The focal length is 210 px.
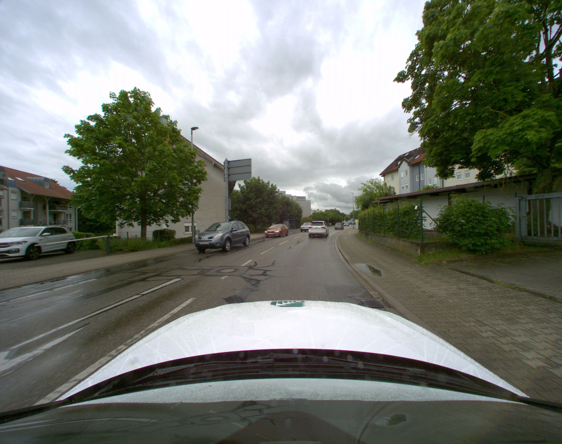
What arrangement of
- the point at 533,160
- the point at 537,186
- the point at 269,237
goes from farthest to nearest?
the point at 269,237 > the point at 537,186 > the point at 533,160

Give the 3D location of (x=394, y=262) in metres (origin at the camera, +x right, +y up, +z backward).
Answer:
(3.94, -1.47, -7.57)

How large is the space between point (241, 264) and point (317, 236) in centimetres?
1510

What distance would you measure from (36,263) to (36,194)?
4053cm

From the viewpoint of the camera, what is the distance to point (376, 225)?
47.3 ft

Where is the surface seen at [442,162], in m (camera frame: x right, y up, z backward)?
(7.10, 2.58, -9.48)

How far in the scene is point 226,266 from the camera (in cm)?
720

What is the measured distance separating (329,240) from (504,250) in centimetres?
1166

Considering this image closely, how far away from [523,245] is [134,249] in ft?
55.8

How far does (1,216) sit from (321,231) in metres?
45.3

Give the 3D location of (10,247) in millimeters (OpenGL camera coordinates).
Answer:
(-11526, -1112, -8840)

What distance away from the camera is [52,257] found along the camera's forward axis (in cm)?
1008

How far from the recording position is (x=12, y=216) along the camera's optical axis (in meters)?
31.6

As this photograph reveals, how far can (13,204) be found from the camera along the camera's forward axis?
3174 centimetres

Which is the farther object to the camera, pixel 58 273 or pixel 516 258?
pixel 58 273

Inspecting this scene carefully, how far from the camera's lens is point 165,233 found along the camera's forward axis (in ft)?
52.6

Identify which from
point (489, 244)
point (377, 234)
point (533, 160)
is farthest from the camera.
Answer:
point (377, 234)

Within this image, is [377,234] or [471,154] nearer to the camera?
[471,154]

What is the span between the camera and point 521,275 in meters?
5.00

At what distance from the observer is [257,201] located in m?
31.8

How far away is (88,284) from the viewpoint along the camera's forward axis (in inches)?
214

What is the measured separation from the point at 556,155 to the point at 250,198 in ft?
96.3

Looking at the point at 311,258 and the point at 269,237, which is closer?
the point at 311,258
